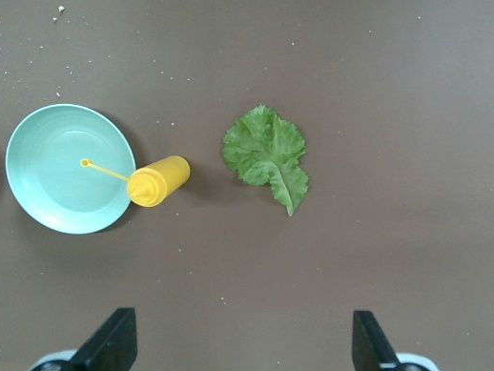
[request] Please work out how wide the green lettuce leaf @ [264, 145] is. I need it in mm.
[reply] 143 mm
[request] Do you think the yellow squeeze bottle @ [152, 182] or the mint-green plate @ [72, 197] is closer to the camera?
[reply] Pretty sure it's the yellow squeeze bottle.
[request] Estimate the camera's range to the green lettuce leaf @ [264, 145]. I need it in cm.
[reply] Around 55.7 cm.
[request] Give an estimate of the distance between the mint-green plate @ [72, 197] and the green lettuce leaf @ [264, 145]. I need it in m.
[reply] I get 0.316 m.
